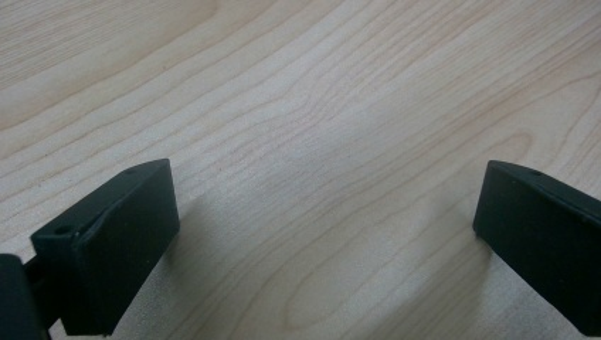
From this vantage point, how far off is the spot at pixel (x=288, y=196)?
0.131 metres

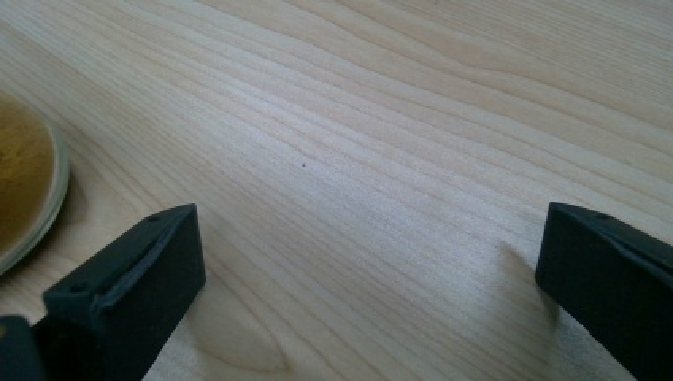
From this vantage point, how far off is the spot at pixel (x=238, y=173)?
0.150 metres

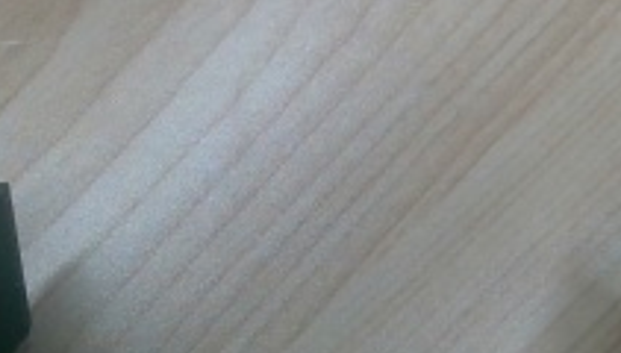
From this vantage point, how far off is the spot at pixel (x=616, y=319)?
0.126 metres

